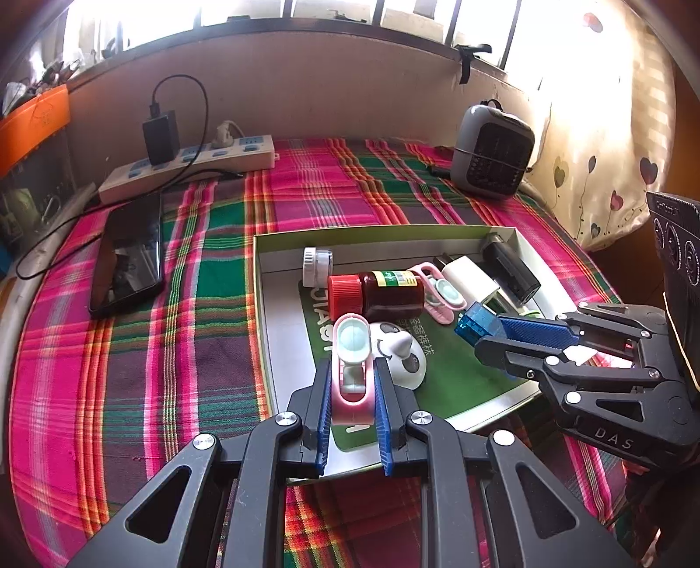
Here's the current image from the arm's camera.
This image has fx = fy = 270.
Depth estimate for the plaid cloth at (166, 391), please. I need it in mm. Depth: 127 millimetres.
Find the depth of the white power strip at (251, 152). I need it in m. 0.280 metres from the camera.
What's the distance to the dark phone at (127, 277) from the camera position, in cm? 16.1 centimetres or so.
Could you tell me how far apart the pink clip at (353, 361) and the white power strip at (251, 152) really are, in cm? It comes to 29.2 centimetres.
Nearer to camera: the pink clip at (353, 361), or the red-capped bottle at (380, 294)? Pretty sure it's the pink clip.
